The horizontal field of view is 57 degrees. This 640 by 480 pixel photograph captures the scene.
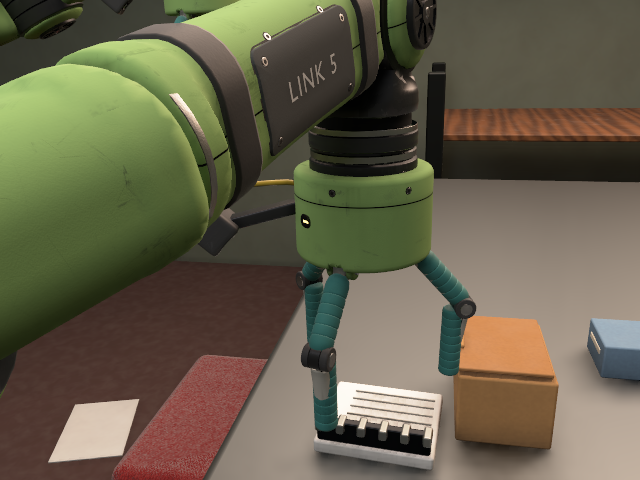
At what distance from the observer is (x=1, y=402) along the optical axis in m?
2.099

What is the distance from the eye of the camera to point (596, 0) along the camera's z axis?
100.82 inches

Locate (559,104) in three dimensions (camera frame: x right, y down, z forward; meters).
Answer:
(1.110, -0.628, 2.727)

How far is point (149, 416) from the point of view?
199.7cm

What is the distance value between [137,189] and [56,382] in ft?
7.647

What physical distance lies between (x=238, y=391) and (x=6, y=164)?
1913mm

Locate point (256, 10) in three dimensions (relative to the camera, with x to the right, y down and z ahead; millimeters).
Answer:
(-24, -87, 222)

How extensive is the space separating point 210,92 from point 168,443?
1715 millimetres

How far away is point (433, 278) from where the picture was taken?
0.370 meters

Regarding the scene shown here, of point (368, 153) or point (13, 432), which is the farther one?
point (13, 432)

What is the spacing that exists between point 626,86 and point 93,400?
258.4cm

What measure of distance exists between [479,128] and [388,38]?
1.927 m

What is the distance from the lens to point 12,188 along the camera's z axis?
5.36 inches

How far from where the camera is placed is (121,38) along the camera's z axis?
19.4 cm

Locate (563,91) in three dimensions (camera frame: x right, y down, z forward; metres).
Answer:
(1.120, -0.683, 2.705)

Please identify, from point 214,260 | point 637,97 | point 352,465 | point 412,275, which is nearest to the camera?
point 352,465

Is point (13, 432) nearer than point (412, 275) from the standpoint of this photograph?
No

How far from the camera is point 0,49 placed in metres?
3.190

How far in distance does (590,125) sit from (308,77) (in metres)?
2.149

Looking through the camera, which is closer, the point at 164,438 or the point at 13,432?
the point at 164,438

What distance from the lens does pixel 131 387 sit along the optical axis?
2168mm

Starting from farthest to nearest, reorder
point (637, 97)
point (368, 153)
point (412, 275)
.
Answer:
1. point (637, 97)
2. point (412, 275)
3. point (368, 153)

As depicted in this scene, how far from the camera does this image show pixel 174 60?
17.7cm
